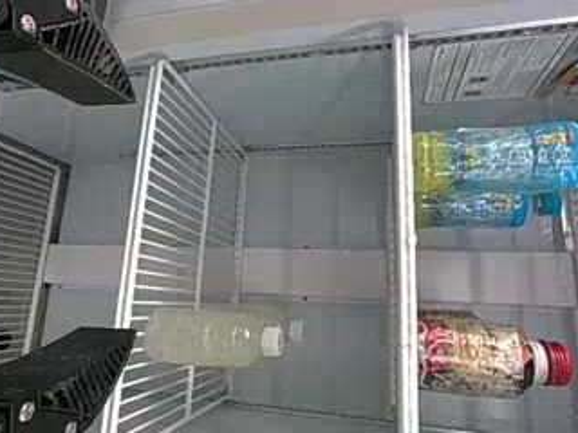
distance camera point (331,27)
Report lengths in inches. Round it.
That's 17 in.
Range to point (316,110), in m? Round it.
It's roughly 0.60 m from the lens.
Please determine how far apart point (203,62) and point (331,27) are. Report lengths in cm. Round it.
approx 17 cm
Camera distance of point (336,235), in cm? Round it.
73 cm or so.
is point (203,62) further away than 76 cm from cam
no
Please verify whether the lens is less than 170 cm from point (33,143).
yes
